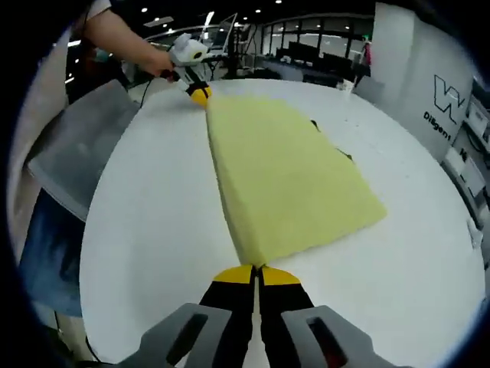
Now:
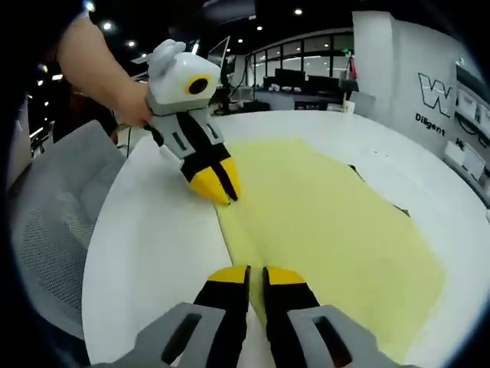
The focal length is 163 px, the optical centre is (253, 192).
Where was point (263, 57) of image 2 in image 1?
[281, 29]
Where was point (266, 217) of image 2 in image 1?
[226, 140]
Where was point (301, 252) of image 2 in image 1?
[239, 158]
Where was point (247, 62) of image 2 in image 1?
[264, 31]
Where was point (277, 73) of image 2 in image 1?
[291, 46]
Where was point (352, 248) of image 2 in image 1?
[276, 163]
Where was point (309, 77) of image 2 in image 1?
[324, 54]
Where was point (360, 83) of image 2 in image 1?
[372, 70]
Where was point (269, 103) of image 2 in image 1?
[278, 73]
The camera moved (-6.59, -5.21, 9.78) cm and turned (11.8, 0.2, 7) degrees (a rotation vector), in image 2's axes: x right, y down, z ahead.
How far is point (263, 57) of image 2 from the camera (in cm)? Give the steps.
Same point in image 1: (281, 29)
Lens distortion: too large to triangulate
Estimated depth ≈ 453.1 cm
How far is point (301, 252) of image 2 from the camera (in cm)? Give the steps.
Same point in image 1: (239, 158)
Lens distortion: too large to triangulate
Estimated depth ≈ 13.3 cm
